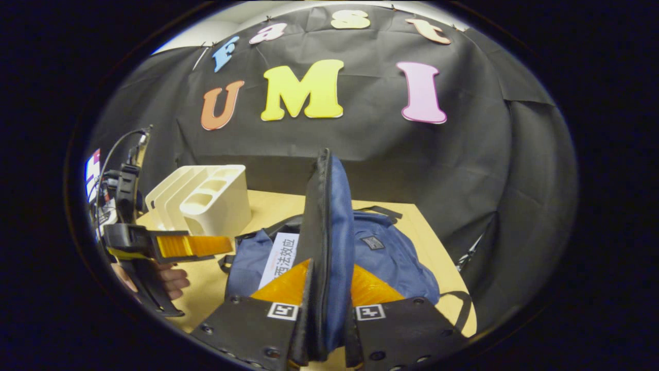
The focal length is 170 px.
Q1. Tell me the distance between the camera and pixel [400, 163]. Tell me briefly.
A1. Approximately 541 mm.

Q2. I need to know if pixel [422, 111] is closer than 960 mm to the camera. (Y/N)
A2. Y.

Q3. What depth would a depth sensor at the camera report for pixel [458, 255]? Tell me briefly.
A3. Maybe 616 mm.

